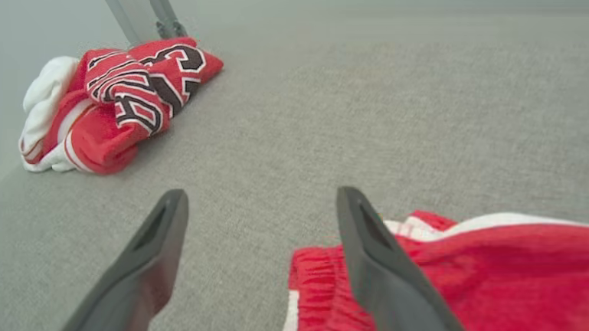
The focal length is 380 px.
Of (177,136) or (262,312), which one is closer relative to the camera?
(262,312)

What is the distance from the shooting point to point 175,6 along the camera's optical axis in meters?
0.94

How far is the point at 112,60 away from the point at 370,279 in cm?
31.8

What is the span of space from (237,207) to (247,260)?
0.127ft

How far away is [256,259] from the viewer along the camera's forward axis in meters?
0.20

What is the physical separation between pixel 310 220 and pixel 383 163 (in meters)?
0.05

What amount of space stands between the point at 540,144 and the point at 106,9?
0.92 meters

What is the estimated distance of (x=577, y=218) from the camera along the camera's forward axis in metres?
0.17

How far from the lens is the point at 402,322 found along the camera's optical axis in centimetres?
7.1

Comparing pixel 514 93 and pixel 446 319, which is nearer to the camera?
pixel 446 319

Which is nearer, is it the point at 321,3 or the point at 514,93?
the point at 514,93

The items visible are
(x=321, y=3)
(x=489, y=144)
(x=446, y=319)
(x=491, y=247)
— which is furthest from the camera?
(x=321, y=3)

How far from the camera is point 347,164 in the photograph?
0.746 feet

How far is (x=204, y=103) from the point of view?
33.4 cm

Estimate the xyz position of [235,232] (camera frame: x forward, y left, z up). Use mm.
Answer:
(215, 34, -39)

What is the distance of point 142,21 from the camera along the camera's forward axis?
93.5 centimetres

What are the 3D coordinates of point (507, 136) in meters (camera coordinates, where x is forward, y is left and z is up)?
(0.211, -0.111, 0.015)

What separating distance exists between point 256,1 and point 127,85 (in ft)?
1.96

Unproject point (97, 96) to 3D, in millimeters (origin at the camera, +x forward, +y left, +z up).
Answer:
(299, 164, 58)

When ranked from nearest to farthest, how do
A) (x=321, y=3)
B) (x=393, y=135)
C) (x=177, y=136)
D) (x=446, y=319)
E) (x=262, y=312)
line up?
1. (x=446, y=319)
2. (x=262, y=312)
3. (x=393, y=135)
4. (x=177, y=136)
5. (x=321, y=3)

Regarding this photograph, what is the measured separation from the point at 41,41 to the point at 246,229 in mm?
774

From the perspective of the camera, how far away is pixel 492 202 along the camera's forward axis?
185 millimetres

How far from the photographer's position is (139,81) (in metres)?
0.29
